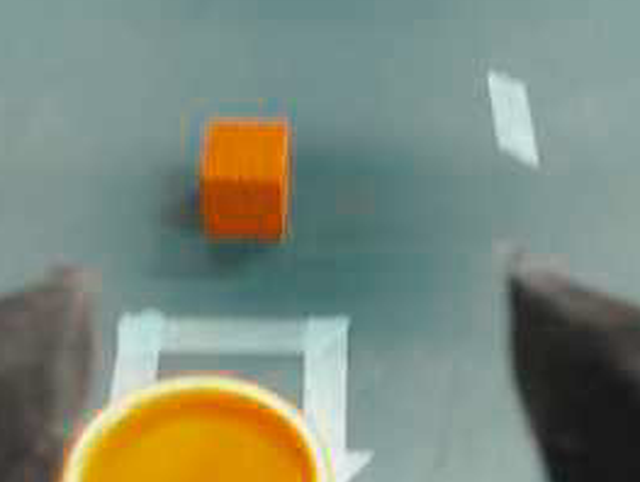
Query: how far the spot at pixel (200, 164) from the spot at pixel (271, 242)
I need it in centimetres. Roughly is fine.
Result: 4 centimeters.
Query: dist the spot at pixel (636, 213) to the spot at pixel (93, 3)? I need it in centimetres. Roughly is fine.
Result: 21 centimeters.
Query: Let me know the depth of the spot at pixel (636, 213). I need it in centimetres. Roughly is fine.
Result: 48 centimeters.
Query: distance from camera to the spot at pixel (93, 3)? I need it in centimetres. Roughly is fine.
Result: 55 centimeters.
